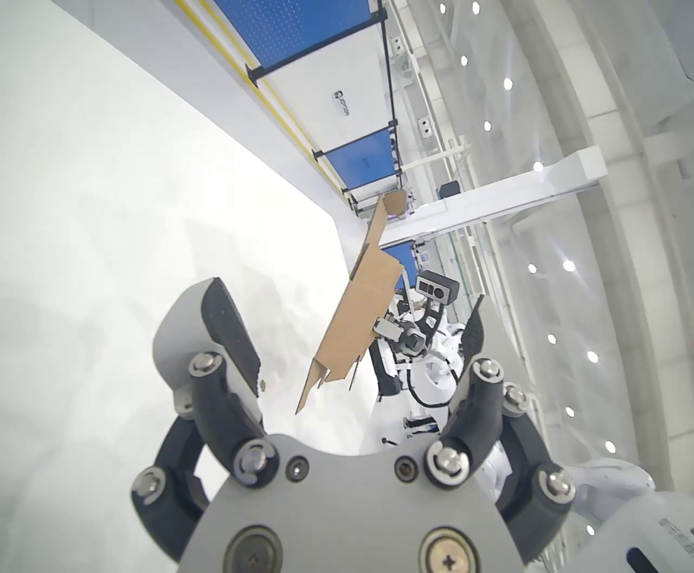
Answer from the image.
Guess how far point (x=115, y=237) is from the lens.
181 millimetres

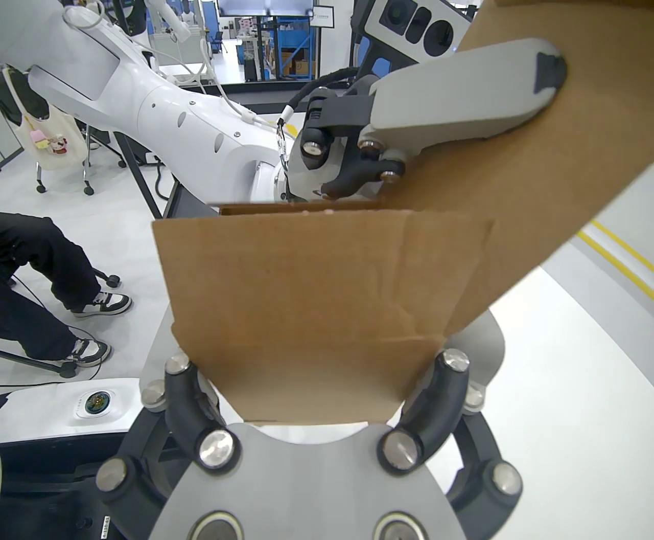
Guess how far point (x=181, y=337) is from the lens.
75 millimetres

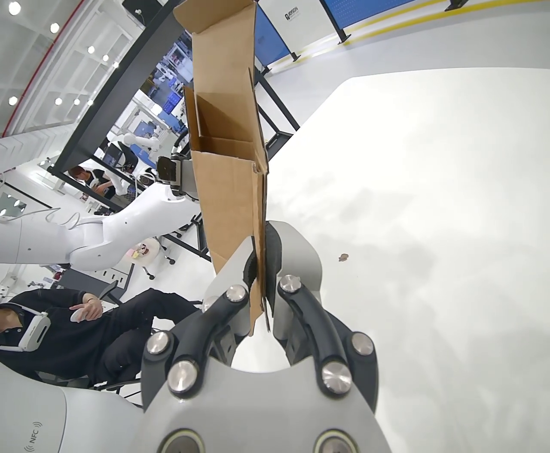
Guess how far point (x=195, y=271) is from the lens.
1607 millimetres

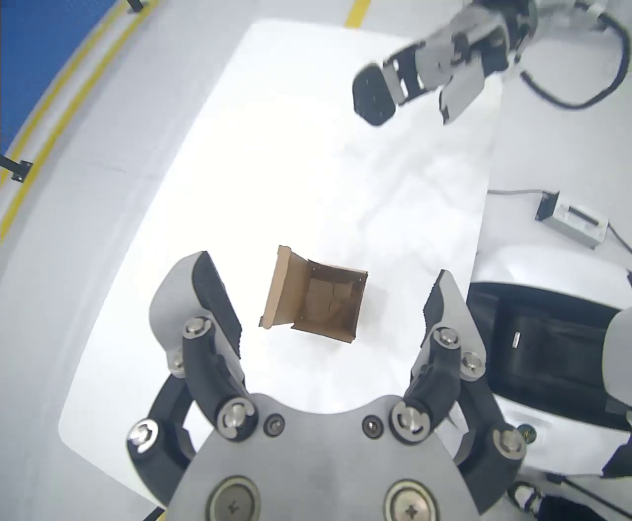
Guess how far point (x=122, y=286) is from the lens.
414 millimetres

